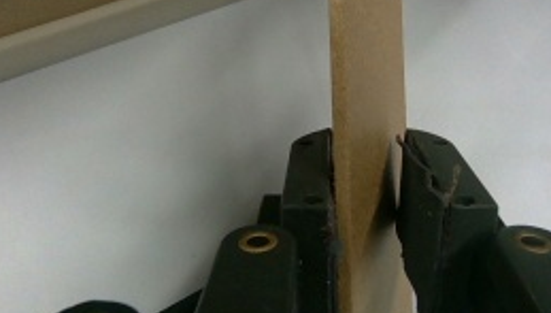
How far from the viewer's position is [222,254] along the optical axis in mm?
71

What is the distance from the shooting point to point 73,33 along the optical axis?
0.602 feet

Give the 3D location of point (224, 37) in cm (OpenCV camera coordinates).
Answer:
(-2.1, -5.1, 20.0)

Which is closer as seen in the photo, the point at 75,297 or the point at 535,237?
the point at 535,237

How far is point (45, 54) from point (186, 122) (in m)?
0.061

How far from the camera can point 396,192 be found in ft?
0.353

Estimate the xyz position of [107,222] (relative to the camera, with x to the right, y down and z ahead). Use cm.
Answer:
(-5.5, 2.2, 16.0)

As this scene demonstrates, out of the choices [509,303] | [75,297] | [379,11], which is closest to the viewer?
[509,303]

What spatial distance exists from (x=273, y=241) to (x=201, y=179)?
0.097m

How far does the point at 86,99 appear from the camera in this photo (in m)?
0.187

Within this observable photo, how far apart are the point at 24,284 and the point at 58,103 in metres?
0.070

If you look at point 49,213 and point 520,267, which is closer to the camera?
point 520,267

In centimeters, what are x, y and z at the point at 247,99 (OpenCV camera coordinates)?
(-1.0, -2.2, 18.3)

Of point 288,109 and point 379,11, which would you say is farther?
point 288,109

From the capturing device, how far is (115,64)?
0.640 ft

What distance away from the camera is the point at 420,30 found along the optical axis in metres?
0.197

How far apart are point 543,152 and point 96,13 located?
0.176 m

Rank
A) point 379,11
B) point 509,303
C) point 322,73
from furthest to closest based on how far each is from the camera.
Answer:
point 322,73 → point 379,11 → point 509,303

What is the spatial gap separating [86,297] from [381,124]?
0.358ft

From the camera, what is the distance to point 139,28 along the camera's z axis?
0.199 m

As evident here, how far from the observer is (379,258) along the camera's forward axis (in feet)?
0.283

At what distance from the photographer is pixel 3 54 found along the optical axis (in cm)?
17.7
